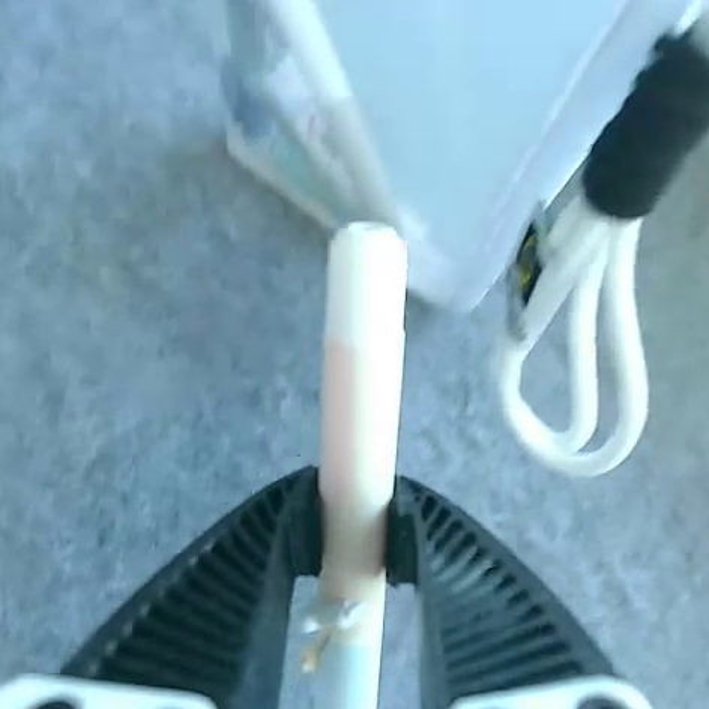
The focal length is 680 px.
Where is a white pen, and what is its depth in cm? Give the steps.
Pixel: (365, 346)
Edge pixels: (319, 469), (394, 475)
Size in the image = sqrt((394 - 319)**2 + (475 - 469)**2) = 75 px
Actual size ~ 1.3 cm
Distance = focal length * actual size / size in the image = 680 * 1.3 / 75 = 11.8 cm
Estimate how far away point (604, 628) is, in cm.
24.6
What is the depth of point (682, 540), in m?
0.279
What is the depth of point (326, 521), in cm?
12.1
